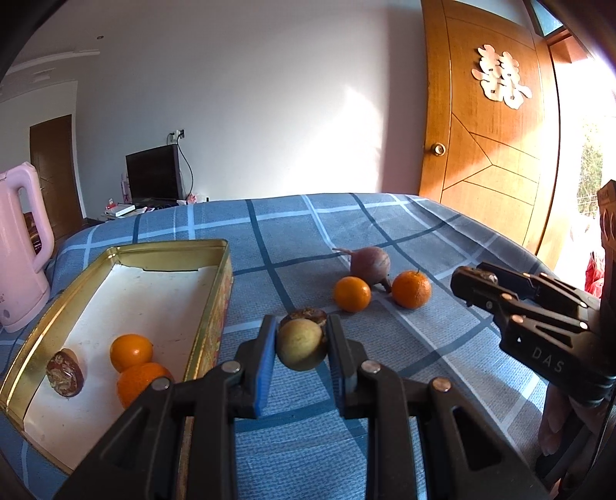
The spot at pixel (326, 461) sits 11 cm from the camera.
Compared with the spot at pixel (407, 347), the spot at pixel (218, 70) is farther from the lens by 93 cm.
The vector from the spot at pixel (315, 423) to the spot at pixel (407, 347) has a length of 11 cm.
Checking the spot at pixel (156, 111) against the spot at pixel (370, 80), the farther from the camera turns out to be the spot at pixel (156, 111).
The real-world distance between the spot at pixel (156, 111) and the spot at pixel (218, 70) is approximately 75 cm.
As for the spot at pixel (315, 423) and the spot at pixel (108, 238), the farther away is the spot at pixel (108, 238).
